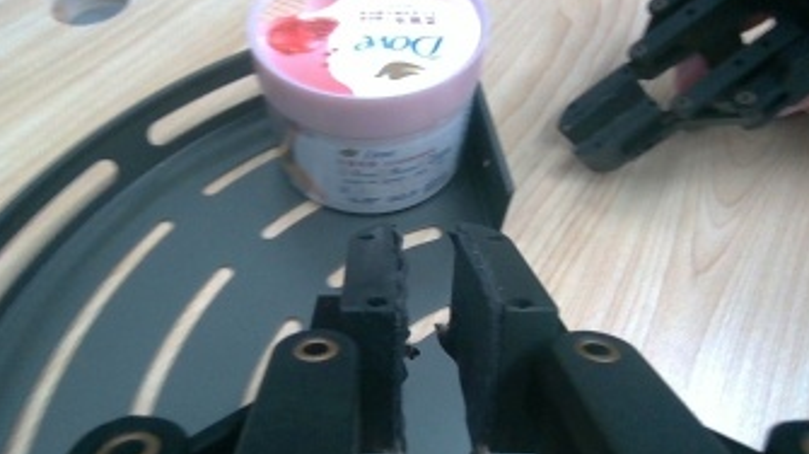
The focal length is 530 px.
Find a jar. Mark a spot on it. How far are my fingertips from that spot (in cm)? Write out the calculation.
Where the fingertips would meet: pixel (421, 286), depth ≈ 11.4 cm
Jar: pixel (365, 47), depth ≈ 20.0 cm
Ahead = object depth − fingertip depth = 20.0 − 11.4 = 8.6 cm
Right of the fingertips ≈ -1.4 cm
Down from the fingertips ≈ -8.6 cm
Straight-line distance = √(ahead² + right² + down²) = √(8.6² + (-1.4)² + (-8.6)²) = 12.2 cm
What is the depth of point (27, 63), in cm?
30.8
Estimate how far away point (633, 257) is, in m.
0.234
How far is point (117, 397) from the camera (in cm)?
19.8
